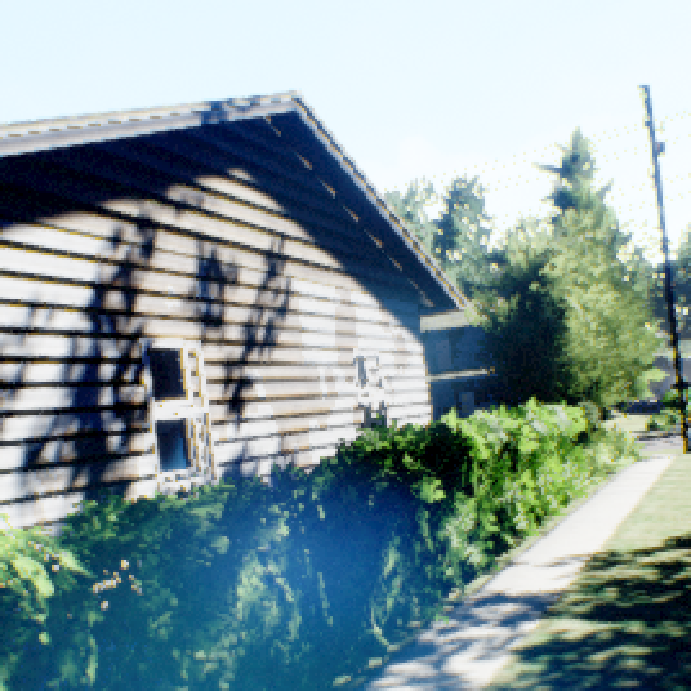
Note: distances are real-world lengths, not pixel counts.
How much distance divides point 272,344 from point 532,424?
6191 millimetres

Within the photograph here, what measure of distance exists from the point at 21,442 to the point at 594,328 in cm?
1540

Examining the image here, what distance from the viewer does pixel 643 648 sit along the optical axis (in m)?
7.27

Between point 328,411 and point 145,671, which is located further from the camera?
point 328,411

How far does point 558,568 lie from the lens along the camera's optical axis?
1122 centimetres

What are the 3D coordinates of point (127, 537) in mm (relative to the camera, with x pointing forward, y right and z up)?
(5751, -1554, -1385)

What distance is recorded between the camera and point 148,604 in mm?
5519

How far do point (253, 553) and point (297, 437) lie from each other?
432 centimetres

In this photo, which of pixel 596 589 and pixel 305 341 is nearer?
pixel 596 589

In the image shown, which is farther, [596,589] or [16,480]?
[596,589]

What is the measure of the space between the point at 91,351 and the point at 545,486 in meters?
9.82

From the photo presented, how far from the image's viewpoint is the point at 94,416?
7.53m

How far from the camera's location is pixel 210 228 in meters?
9.78

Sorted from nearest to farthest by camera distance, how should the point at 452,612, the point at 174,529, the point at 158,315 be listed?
the point at 174,529
the point at 158,315
the point at 452,612

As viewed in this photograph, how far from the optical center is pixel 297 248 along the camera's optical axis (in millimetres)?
11683

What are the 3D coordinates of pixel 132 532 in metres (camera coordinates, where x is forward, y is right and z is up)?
(5.76, -1.52, -1.35)

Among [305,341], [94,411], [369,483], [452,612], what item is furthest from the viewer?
[305,341]

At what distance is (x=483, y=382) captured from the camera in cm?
5736

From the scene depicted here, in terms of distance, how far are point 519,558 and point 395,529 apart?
161 inches

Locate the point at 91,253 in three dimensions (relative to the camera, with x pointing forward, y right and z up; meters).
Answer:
(7.90, -2.39, 0.82)

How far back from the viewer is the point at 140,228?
8.63 metres

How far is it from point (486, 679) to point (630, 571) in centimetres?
432

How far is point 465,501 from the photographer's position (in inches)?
468
